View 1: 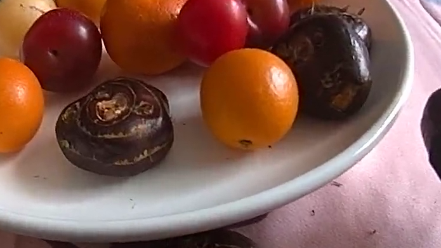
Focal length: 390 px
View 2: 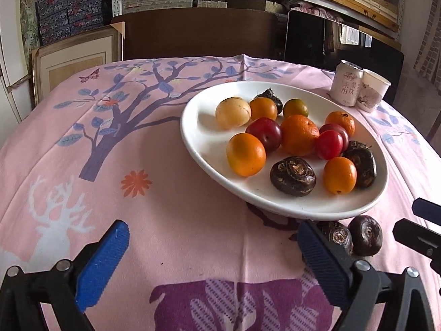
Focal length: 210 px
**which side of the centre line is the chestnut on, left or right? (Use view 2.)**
right

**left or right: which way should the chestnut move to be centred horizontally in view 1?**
right

